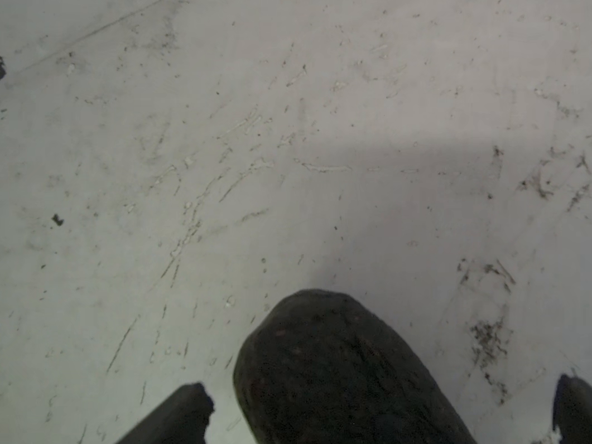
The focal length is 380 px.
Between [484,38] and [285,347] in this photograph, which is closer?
[285,347]

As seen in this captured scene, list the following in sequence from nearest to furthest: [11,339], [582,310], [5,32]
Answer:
[582,310] → [11,339] → [5,32]

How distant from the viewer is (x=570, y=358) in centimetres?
12.5

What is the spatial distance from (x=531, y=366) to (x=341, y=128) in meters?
0.11

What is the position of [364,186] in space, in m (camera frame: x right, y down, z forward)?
(0.029, -0.014, 0.151)

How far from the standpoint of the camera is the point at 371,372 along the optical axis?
0.10 metres

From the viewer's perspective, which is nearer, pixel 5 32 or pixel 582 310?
pixel 582 310

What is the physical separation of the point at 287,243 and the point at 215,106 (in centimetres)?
6.5

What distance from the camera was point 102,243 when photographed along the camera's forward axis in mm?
176

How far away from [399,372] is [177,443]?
55 mm

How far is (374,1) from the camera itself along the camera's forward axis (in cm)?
15.9

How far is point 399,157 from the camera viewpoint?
149mm

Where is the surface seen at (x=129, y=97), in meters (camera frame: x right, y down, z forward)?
(-0.071, -0.053, 0.182)

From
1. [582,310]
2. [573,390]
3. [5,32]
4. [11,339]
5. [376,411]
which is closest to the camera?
[573,390]

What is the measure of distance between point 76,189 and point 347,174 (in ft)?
0.38

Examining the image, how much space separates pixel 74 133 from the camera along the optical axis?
0.19m

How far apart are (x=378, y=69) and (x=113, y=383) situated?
0.514 feet

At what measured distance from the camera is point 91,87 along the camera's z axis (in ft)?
0.61

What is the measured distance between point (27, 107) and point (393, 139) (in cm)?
16.3

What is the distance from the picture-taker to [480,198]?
0.14m

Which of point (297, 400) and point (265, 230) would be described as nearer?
point (297, 400)

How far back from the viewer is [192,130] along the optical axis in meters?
0.17

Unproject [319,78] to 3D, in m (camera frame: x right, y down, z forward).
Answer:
(0.011, -0.059, 0.161)
